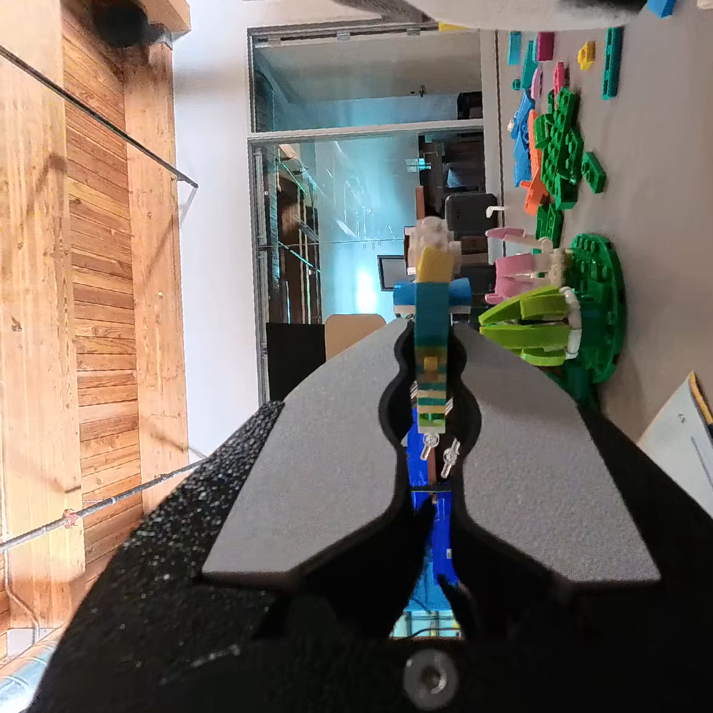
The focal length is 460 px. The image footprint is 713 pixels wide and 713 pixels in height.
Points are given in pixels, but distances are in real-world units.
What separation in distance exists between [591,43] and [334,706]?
9.41 inches

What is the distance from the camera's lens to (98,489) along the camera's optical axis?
3818 millimetres

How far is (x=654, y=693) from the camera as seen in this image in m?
0.044

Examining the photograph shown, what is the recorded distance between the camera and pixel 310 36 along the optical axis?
14.044ft

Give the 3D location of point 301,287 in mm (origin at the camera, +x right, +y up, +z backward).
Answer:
(-451, 611, -4258)

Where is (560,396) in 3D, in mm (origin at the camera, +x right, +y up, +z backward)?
(44, -9, -92)

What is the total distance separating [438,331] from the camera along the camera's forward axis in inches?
4.16

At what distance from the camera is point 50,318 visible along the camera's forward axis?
3058 mm

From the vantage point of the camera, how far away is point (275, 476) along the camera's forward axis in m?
0.081

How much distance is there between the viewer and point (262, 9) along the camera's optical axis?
4.233 meters

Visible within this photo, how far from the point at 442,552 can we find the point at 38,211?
3043mm

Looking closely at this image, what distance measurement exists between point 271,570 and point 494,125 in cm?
55.0

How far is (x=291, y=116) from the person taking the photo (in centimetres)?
474.3

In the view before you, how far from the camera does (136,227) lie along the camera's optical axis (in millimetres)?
4322

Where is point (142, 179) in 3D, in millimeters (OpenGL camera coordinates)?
(-1794, 1523, -4319)

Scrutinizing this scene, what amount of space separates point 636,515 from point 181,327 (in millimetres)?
4530
